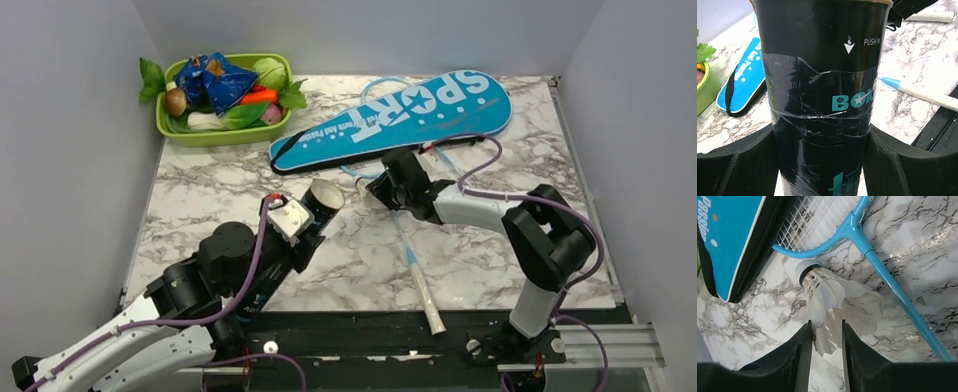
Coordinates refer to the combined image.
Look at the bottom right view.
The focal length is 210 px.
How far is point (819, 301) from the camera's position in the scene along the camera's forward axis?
14.0 cm

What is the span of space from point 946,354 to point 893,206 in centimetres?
10.3

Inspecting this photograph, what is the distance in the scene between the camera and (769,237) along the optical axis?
8.33 inches

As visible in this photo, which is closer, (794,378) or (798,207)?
(794,378)

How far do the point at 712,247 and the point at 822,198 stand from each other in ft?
0.643

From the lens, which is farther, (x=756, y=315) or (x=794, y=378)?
(x=756, y=315)

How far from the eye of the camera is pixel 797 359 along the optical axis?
91 mm

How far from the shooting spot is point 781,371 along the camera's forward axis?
0.069m

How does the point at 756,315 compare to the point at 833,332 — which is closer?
the point at 833,332

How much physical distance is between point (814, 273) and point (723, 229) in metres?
0.156

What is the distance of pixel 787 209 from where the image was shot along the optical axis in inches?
7.18

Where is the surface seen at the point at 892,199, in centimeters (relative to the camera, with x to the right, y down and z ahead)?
(4.3, -6.2, 13.7)

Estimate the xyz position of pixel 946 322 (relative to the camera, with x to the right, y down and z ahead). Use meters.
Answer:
(0.080, 0.019, 0.133)

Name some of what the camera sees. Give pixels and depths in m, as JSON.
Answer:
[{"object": "white shuttlecock", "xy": [834, 298], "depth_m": 0.137}, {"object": "racket", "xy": [874, 263], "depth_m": 0.147}, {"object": "marble table", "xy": [928, 232], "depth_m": 0.127}]

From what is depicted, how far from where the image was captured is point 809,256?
0.190 metres

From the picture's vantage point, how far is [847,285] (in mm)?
145

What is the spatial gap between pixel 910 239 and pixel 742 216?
0.169m

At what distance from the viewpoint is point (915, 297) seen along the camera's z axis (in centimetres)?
14.4
